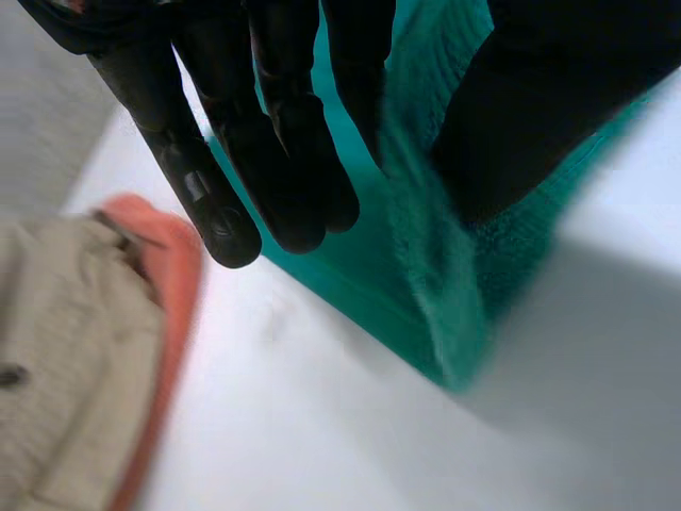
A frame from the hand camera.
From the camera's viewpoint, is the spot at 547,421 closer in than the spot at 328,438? yes
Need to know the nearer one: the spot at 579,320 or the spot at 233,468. The spot at 579,320 is closer to the camera.
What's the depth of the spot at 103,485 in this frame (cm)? It's 24.5 cm away.
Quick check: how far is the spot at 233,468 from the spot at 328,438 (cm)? roughly 6.1 cm
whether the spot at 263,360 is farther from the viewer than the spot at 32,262 no
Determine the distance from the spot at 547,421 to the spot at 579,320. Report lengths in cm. Just about 3.8 cm.
